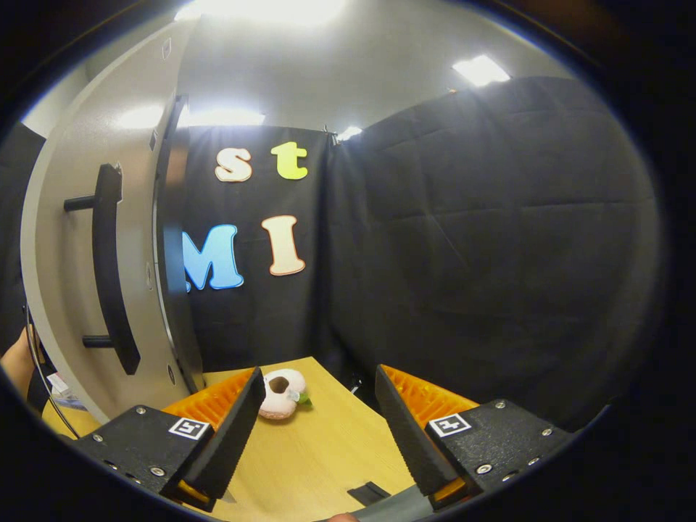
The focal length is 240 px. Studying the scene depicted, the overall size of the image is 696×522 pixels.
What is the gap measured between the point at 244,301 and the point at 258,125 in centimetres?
105.7

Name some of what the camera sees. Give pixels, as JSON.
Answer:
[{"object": "light wooden table", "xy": [317, 457]}]

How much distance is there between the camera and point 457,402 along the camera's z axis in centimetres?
8.8

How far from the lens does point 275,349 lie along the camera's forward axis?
0.951 m

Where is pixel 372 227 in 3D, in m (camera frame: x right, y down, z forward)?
(0.105, -0.161, 0.970)

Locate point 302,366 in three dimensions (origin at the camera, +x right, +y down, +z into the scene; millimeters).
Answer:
(-164, 463, 799)

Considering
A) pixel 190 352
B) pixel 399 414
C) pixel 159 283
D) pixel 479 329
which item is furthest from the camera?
pixel 479 329

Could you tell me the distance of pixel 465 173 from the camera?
68.3 centimetres

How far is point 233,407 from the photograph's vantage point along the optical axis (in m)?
0.084

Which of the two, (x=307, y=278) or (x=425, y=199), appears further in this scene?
(x=307, y=278)

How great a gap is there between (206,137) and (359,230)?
953 mm

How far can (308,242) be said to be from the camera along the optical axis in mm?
1062

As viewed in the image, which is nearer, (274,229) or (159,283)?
(159,283)

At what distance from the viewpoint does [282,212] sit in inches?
40.13

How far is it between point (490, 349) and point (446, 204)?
568 mm

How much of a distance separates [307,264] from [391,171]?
60.1 cm

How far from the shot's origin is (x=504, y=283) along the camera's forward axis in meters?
0.589

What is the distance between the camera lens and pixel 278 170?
103.7 centimetres
